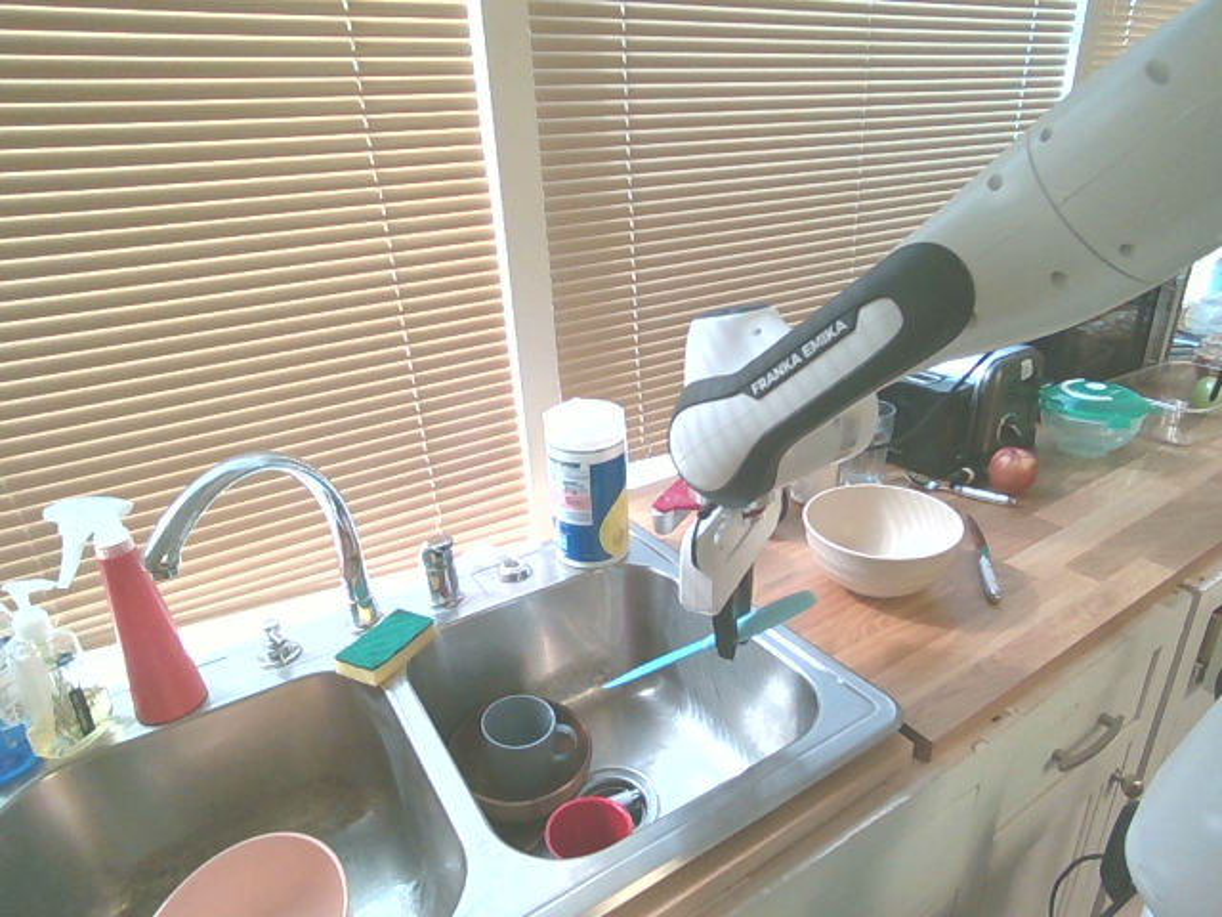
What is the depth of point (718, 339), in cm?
64.5
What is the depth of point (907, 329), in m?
0.436
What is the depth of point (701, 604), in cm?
67.0
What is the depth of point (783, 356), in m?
0.497
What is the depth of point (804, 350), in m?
0.485
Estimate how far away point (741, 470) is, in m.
0.539
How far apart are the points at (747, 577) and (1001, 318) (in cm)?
40.9
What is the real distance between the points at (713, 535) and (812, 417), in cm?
20.0
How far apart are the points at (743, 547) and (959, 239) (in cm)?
37.2
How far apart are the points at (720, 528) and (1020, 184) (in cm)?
36.2
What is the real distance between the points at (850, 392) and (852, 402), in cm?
0.9
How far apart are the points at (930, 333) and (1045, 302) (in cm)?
6.1
